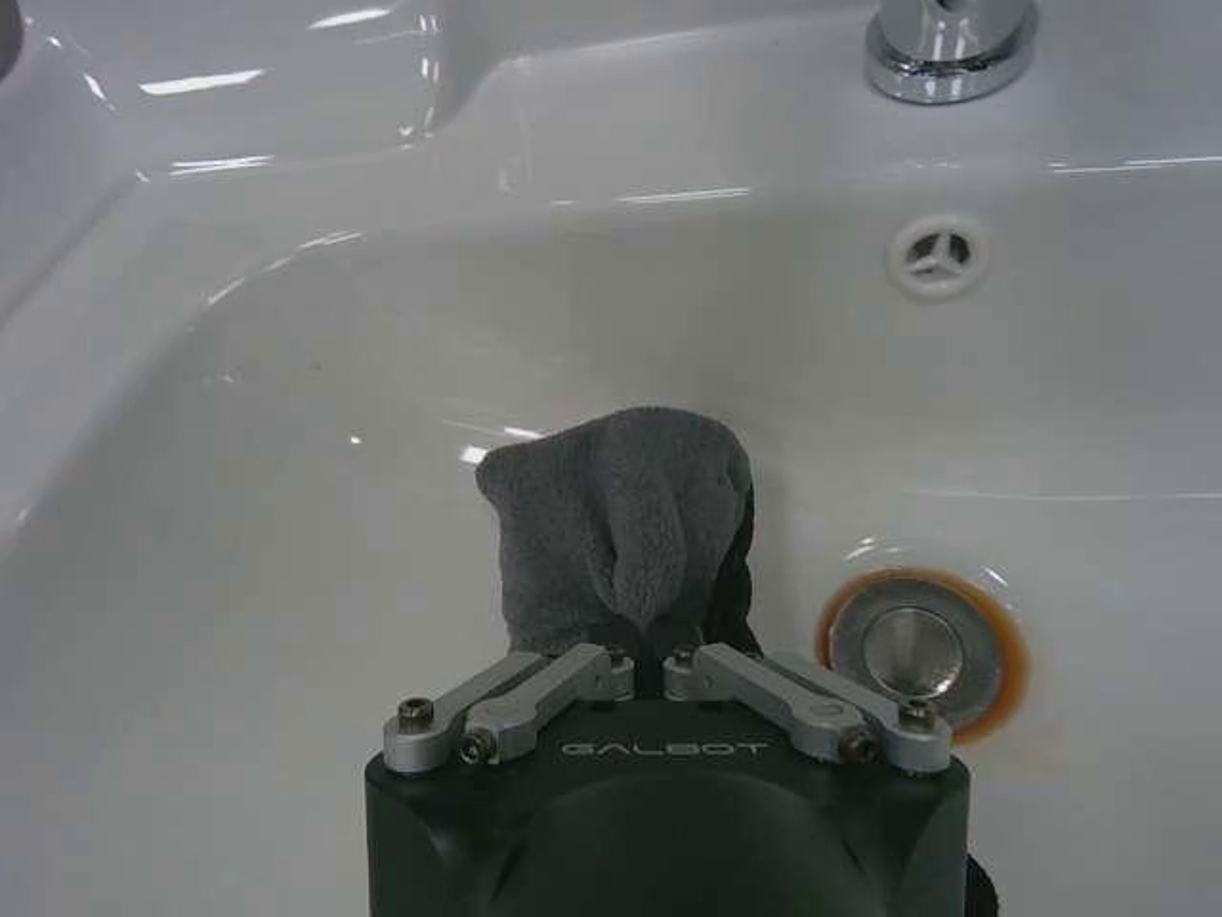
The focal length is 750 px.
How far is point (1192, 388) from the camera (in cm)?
23.3
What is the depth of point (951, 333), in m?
0.245
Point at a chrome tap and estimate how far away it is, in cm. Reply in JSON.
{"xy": [951, 42], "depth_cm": 22.3}
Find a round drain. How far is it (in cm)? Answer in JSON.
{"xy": [919, 646], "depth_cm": 26.7}
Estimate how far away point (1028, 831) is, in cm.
22.8
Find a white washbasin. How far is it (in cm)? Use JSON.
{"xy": [287, 574], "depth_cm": 30.0}
